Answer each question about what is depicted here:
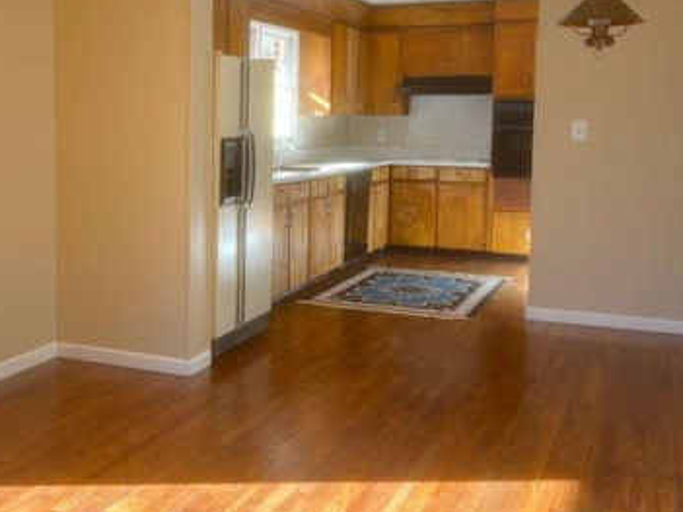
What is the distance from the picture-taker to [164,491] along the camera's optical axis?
3134 mm

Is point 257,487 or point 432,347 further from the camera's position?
point 432,347

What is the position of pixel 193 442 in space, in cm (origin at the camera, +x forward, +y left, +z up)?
(360, 61, -77)

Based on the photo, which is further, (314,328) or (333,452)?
(314,328)

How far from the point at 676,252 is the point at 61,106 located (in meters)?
3.76

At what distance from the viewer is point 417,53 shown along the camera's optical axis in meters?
8.57

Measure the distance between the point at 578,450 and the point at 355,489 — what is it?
1032 mm

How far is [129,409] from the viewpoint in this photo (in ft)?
12.9

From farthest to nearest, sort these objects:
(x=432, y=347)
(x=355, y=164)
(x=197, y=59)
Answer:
1. (x=355, y=164)
2. (x=432, y=347)
3. (x=197, y=59)

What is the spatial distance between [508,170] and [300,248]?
2482mm

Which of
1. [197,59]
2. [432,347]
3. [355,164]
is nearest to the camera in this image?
[197,59]

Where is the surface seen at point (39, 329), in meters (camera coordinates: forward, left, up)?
(4.55, 1.61, -0.40)

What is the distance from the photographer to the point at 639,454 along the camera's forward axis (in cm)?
372

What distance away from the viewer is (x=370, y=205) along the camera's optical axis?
7866 mm

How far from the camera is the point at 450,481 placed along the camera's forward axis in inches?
132

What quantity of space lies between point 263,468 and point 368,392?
1059 millimetres

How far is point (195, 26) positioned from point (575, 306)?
10.2 ft

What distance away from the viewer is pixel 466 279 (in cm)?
725

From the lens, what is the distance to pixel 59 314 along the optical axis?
4.66m

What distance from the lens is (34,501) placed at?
299cm

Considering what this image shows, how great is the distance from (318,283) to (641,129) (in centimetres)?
258

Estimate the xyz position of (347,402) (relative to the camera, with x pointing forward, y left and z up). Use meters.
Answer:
(4.19, -0.02, -0.68)

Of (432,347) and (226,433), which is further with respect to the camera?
(432,347)
